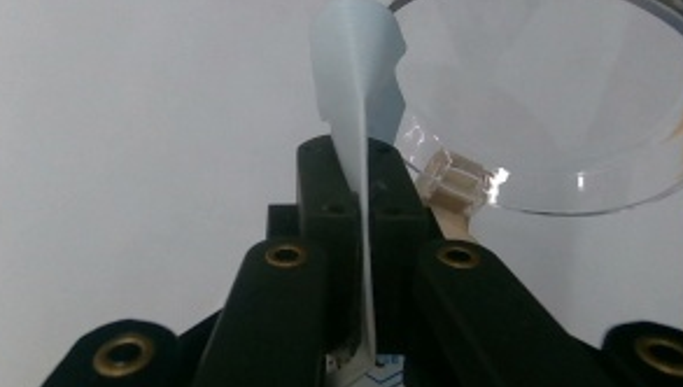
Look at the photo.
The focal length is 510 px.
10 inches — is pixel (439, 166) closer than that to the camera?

Yes.

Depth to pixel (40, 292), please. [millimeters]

Roughly 245 millimeters.

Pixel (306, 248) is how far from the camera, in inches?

Roughly 3.2 inches.

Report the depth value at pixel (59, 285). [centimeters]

Roughly 24.7 centimeters.

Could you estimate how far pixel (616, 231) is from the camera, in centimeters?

Roughly 27.0 centimeters.

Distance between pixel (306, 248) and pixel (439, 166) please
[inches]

Roughly 3.3 inches.

